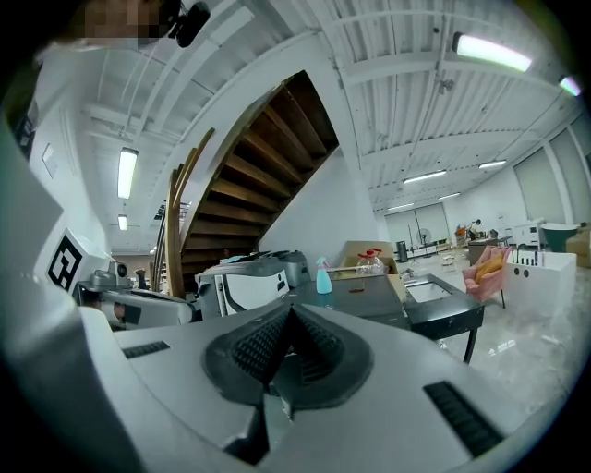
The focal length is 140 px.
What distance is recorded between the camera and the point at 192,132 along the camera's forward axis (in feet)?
3.303

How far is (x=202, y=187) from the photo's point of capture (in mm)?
1155

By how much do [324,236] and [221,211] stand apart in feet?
4.652

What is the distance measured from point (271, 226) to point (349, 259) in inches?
53.57

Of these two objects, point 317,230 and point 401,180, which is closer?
point 317,230

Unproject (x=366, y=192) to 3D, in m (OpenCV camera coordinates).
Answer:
(1.319, -0.767, 2.391)

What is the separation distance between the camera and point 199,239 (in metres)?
1.601

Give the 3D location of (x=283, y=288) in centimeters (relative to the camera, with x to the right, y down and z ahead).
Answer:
(-9.7, 44.4, 106.4)

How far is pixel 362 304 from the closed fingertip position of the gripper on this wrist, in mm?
508

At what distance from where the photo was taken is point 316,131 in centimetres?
163.2

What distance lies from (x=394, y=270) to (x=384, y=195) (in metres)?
4.438

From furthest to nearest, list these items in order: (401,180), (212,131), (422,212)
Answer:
(422,212)
(401,180)
(212,131)

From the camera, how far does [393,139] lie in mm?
1874

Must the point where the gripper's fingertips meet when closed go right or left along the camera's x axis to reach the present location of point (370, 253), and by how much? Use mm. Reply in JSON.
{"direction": "right", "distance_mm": 655}

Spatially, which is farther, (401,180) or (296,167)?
(401,180)

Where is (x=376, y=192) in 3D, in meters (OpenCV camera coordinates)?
(2.761, -1.402, 4.282)

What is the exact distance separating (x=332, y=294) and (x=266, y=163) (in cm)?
147.9

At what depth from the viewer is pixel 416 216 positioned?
185.33 inches

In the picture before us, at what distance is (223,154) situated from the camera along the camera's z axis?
102.7 cm

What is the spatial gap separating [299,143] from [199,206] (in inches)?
53.17

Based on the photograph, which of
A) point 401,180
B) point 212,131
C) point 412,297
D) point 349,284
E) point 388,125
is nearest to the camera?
point 349,284

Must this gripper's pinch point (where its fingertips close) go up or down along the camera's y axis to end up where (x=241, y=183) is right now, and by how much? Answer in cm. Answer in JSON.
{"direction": "up", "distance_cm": 64.2}

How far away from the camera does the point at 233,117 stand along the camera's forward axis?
1010 mm

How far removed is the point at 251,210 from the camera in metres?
1.943

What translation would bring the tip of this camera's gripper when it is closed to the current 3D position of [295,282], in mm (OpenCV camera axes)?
(-4, 501, 1412)

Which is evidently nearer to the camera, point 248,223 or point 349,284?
point 349,284

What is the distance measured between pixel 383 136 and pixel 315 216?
1.814 meters
